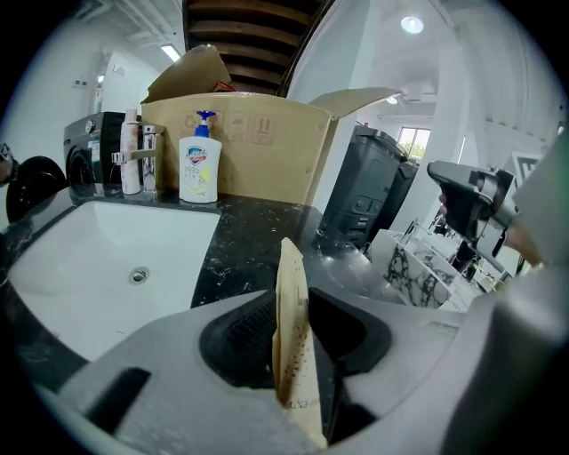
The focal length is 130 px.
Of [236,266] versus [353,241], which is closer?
[236,266]

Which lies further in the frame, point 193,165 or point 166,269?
point 193,165

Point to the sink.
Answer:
(80, 258)

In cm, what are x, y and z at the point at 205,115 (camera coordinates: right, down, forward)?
(-16.9, -22.9, 20.3)

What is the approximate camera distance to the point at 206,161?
0.239 meters

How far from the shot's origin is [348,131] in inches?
21.34

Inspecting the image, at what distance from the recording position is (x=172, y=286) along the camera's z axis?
4.57 inches

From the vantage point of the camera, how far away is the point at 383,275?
574 millimetres

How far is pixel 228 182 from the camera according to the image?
1.141 feet

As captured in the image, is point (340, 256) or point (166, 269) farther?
point (340, 256)

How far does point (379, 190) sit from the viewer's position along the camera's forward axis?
0.870 m

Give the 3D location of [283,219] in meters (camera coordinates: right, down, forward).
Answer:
(-0.011, -0.017, 0.318)

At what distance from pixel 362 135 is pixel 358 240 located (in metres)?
0.823

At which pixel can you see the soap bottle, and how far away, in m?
(198, 170), 0.240 m

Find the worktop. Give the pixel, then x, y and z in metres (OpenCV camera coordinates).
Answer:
(249, 249), at (-0.060, 0.036, 0.201)

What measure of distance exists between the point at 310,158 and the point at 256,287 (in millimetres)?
339

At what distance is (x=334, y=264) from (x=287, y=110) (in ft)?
1.138

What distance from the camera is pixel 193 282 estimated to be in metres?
0.129

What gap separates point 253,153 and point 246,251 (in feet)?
0.827

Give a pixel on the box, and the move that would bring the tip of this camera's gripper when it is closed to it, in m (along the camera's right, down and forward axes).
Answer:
(257, 150), offset (-0.085, -0.244, 0.198)

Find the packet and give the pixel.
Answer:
(290, 283)

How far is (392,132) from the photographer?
4.023 metres
